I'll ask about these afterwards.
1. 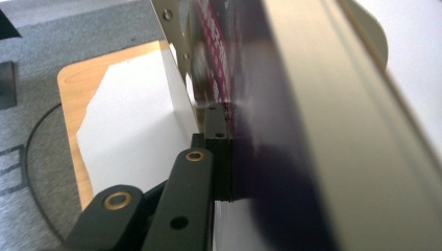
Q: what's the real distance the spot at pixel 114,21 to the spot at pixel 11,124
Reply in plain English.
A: approx 0.794 metres
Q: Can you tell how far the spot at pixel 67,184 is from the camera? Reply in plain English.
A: 0.937 metres, roughly.
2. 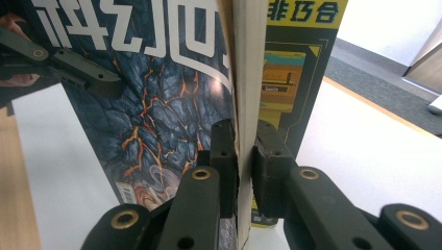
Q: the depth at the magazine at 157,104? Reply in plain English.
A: Somewhere near 0.163 metres.
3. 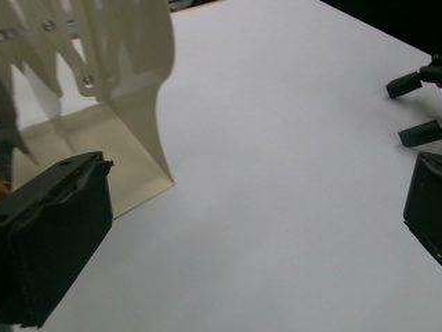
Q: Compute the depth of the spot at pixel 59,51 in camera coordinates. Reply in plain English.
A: Around 0.271 metres.
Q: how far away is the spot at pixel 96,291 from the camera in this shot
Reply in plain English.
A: I'd say 0.216 metres.
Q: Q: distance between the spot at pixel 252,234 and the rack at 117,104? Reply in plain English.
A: About 0.182 metres apart.
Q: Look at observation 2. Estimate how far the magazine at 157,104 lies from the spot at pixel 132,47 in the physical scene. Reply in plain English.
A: About 0.042 metres, straight-line.
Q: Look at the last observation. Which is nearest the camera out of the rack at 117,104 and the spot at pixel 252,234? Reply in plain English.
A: I'd say the spot at pixel 252,234.
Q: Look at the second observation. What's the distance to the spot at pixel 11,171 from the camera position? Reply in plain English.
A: It's 0.322 metres away.
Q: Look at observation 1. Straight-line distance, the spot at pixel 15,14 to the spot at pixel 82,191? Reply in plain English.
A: Straight line: 1.689 metres.
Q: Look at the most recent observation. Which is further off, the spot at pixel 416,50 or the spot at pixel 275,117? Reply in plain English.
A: The spot at pixel 416,50, I'd say.
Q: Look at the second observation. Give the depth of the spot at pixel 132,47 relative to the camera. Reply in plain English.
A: Close to 0.141 metres.
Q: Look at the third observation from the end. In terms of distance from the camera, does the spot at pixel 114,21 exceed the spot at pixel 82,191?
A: Yes.
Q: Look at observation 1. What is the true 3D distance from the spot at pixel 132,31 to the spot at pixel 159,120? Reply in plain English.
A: 1.253 metres
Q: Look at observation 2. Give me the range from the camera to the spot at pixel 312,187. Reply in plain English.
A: I'd say 0.064 metres.
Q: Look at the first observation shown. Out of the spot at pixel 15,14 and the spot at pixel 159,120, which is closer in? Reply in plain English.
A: The spot at pixel 159,120 sits closer.
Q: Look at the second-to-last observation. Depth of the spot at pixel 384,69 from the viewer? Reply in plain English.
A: About 1.573 metres.
